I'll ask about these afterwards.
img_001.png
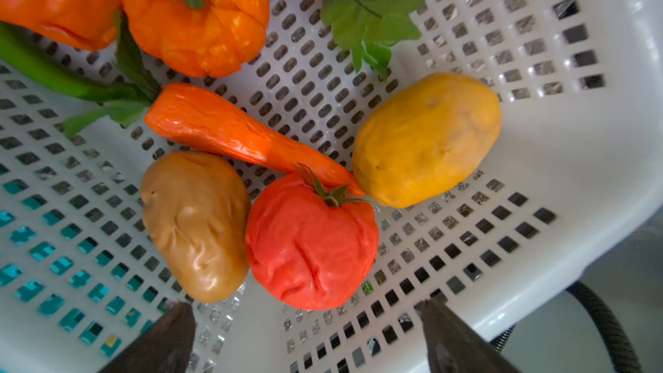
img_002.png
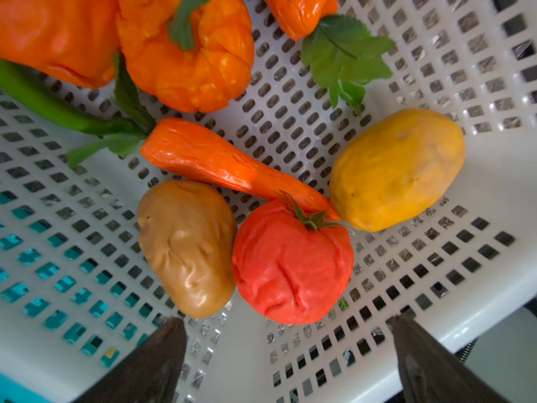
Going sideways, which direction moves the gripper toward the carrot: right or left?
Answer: left
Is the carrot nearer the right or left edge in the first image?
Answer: left
